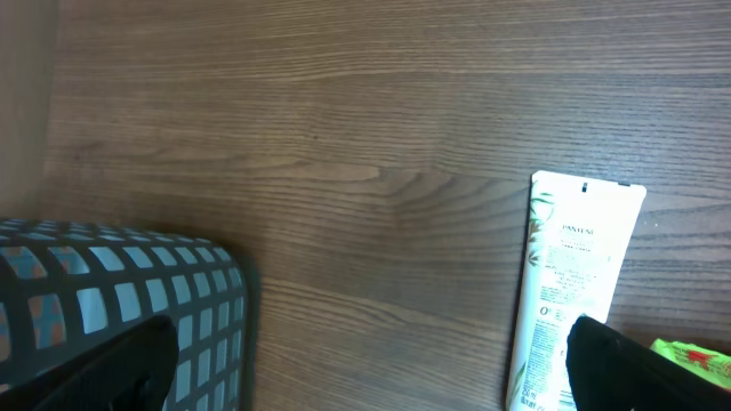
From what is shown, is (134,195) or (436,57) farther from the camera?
(134,195)

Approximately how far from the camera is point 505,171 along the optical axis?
1.017ft

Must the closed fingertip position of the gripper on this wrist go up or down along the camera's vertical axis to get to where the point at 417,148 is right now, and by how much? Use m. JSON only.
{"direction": "up", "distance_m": 0.086}

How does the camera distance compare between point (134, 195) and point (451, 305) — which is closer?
point (451, 305)

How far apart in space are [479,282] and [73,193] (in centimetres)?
51.1

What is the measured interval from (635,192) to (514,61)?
14.0 cm

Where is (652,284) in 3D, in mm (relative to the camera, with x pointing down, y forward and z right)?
(59, 276, 214)

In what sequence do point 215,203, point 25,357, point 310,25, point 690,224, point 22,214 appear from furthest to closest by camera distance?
point 22,214 > point 215,203 > point 310,25 > point 690,224 > point 25,357

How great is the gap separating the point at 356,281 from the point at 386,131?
142 mm

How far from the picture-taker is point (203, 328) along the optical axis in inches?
11.09

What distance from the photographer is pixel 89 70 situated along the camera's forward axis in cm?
47.2

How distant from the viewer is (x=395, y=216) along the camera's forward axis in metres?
0.339

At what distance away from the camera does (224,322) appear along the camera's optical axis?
1.008ft

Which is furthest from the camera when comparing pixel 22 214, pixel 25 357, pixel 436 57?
pixel 22 214

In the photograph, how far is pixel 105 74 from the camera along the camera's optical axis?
1.517ft

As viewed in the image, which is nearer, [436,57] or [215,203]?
[436,57]

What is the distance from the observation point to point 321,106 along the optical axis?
36.5 cm

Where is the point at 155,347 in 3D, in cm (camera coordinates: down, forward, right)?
(3.1, 8.1, -4.7)

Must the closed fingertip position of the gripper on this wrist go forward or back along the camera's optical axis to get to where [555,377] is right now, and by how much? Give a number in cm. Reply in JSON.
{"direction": "forward", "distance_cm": 16.6}

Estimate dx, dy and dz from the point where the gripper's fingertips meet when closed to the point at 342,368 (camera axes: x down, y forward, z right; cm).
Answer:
(12.1, 25.9, -2.3)

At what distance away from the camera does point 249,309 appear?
1.272 ft

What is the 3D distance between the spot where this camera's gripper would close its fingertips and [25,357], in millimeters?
171

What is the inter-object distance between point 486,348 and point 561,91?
0.221 meters

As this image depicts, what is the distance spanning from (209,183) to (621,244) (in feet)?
1.278

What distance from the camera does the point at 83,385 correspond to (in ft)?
0.205

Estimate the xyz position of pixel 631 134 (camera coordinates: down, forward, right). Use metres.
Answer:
(-0.056, 0.281, 0.202)

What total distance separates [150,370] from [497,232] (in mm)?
280
